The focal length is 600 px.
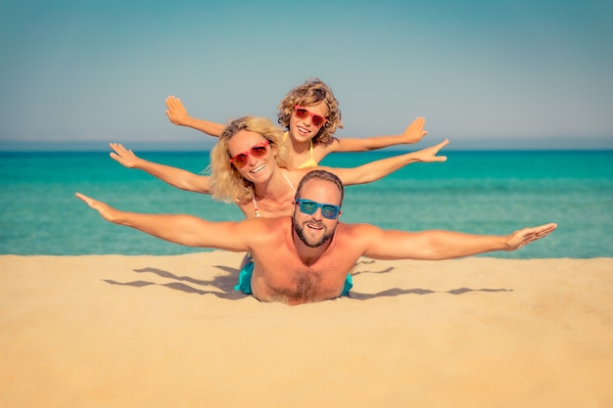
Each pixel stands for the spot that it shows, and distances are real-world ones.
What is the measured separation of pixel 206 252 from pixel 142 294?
117 inches

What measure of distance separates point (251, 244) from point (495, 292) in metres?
2.39

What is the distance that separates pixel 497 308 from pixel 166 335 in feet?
8.47

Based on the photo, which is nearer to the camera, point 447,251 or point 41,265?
point 447,251

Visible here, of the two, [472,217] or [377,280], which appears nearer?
[377,280]

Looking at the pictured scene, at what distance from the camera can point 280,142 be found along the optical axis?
5445 mm

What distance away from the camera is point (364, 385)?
336 centimetres

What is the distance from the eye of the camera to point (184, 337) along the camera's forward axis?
3.90 meters

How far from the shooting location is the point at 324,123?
20.2ft

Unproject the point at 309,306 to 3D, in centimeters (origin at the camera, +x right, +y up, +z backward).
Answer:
(3, -81, -473)

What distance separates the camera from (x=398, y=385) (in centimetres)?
335

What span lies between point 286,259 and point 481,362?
1659 millimetres

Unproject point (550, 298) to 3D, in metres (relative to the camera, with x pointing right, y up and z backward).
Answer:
(2.05, -0.80, -5.04)

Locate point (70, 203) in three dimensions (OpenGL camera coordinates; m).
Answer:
(-7.79, 0.03, -19.84)

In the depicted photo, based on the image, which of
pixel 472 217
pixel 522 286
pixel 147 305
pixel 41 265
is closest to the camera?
pixel 147 305

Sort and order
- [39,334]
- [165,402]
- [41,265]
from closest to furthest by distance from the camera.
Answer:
1. [165,402]
2. [39,334]
3. [41,265]

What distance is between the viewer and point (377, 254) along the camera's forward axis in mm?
4633

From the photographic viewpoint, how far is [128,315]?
4.47 meters

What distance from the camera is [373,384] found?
337cm

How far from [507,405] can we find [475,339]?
2.55ft

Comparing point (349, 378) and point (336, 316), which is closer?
point (349, 378)

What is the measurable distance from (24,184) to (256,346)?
91.7ft

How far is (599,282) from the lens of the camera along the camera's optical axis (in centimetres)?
585
